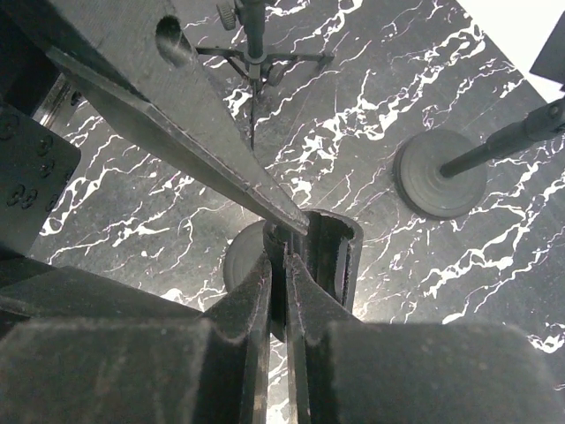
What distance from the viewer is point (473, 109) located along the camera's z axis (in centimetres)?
43.2

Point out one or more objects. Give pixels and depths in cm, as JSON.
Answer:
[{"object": "tripod stand", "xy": [254, 55], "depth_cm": 32.7}]

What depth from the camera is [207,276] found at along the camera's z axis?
38.9 cm

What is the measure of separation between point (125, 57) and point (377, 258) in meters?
0.376

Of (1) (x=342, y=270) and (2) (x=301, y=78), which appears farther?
(2) (x=301, y=78)

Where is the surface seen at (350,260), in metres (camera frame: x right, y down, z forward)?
(0.025, 0.017, 0.129)

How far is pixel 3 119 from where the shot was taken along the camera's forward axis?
0.255 ft

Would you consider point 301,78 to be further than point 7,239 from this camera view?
Yes

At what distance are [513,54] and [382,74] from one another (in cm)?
17.2

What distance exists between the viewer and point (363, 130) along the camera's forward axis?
420 millimetres

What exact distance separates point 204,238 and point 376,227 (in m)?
0.200

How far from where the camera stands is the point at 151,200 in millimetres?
396

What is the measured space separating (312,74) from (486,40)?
0.236m

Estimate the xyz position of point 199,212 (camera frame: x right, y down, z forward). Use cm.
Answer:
(-9.5, -0.4, 39.7)

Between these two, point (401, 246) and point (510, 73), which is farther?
point (510, 73)

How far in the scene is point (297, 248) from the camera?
142mm

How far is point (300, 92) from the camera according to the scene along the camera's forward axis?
16.61 inches

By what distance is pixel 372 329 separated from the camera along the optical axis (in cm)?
3.4
